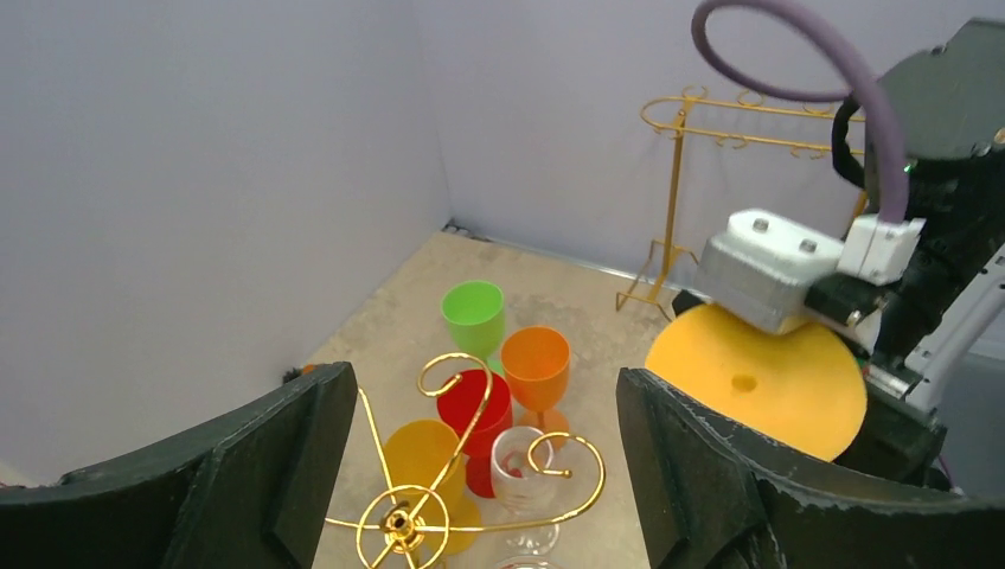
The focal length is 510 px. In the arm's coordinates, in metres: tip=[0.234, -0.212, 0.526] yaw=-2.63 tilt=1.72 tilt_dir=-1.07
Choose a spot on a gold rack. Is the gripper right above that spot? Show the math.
Gold rack: at (404, 519)
Spot straight below the gripper: below the picture
Error right in the picture ≈ -0.072 m
Error up in the picture ≈ 0.045 m
Picture right, in the arm's axes = (cos(yaw), sin(yaw)) = (cos(-2.63), sin(-2.63)) = (-0.872, -0.490)
Picture up, in the arm's axes = (-sin(yaw), cos(yaw)) = (0.490, -0.872)
Move = error right · picture right + error up · picture up = -0.072 · (-0.872, -0.490) + 0.045 · (0.490, -0.872) = (0.085, -0.004) m
Goal = tip + move = (0.234, -0.212) + (0.085, -0.004) = (0.319, -0.216) m
Distance to move = √(0.085² + (-0.004)²) = 0.085 m
Lined up (within 0.02 m)? 0.085 ≥ 0.02, so no
